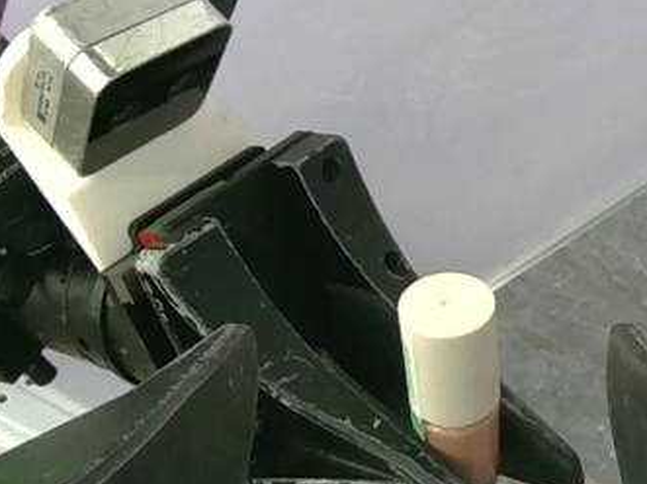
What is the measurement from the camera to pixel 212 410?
0.121 metres

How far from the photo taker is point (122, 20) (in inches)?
7.83

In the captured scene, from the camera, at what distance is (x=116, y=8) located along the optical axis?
200 millimetres

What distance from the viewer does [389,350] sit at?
0.246 m

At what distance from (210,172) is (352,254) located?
1.83 inches

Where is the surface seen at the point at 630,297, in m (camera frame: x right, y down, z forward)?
(0.252, 0.046, 0.665)

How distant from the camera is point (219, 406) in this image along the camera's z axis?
12.5 cm

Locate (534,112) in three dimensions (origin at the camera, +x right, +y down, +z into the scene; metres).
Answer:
(0.201, -0.123, 0.782)

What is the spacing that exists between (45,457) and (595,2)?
741 millimetres

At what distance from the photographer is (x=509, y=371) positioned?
684 millimetres

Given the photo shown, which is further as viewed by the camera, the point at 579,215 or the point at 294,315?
the point at 579,215

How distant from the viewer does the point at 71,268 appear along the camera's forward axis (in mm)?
296

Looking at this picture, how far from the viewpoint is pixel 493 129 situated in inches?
30.83

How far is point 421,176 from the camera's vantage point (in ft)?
2.605

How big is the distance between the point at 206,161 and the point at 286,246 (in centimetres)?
3.3

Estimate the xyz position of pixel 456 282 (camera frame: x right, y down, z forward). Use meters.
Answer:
(0.033, 0.010, 0.204)

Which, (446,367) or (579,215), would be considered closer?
(446,367)

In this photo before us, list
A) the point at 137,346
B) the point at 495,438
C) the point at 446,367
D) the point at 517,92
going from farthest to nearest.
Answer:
the point at 517,92, the point at 137,346, the point at 495,438, the point at 446,367

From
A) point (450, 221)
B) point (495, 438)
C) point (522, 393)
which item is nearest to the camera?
point (495, 438)

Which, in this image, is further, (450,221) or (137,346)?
(450,221)

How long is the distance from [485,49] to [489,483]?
0.578m

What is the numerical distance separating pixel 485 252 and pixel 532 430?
0.634 m

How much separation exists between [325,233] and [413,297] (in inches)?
1.86
